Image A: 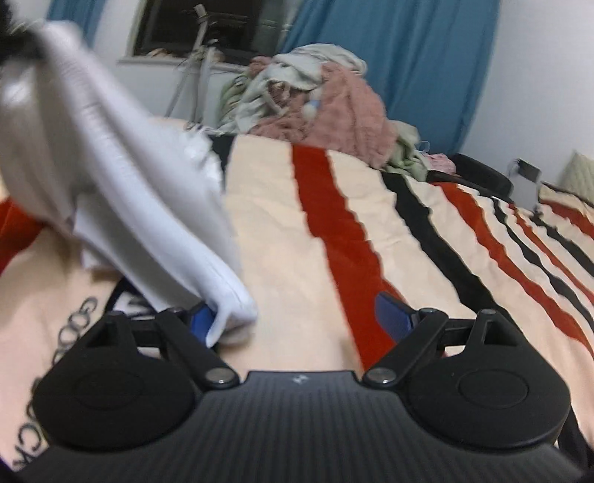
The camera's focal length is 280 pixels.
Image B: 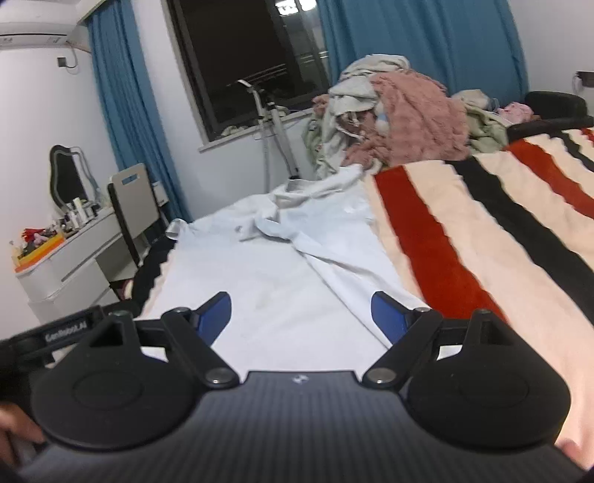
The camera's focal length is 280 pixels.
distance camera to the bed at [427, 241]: 0.41 m
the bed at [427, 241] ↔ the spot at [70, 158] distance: 1.97 m
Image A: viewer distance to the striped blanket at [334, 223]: 0.37 m
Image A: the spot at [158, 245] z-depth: 0.13 m
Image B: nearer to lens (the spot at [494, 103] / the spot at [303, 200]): the spot at [303, 200]
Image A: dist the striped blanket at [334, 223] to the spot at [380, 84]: 1.51 m
